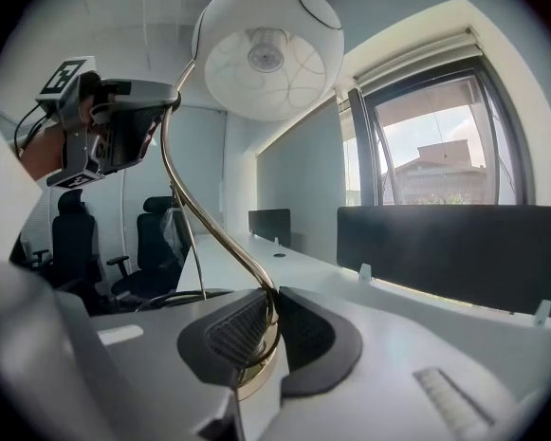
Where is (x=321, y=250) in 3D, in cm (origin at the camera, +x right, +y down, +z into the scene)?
(29.2, 19.2, 86.8)

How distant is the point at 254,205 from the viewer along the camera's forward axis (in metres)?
1.780

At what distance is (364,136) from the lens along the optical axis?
645 millimetres

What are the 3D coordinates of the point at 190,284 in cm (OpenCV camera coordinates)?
(-28.6, 21.5, 41.9)

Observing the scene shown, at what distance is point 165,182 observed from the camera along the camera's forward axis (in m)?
1.327

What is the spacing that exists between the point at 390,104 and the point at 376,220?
740 millimetres

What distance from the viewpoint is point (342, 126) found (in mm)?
680

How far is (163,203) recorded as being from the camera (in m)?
1.203

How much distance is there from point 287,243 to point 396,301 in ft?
2.103

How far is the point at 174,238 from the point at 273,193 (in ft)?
3.103

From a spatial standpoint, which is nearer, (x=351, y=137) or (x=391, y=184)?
(x=391, y=184)

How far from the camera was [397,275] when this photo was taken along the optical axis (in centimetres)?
32.0

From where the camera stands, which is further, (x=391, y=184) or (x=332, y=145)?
(x=332, y=145)

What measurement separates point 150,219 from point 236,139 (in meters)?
1.321

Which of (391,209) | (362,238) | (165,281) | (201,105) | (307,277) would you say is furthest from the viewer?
(201,105)

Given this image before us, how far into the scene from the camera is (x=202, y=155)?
150.8cm

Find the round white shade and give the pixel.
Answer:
[266,55]

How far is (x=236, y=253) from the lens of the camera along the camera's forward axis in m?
0.098
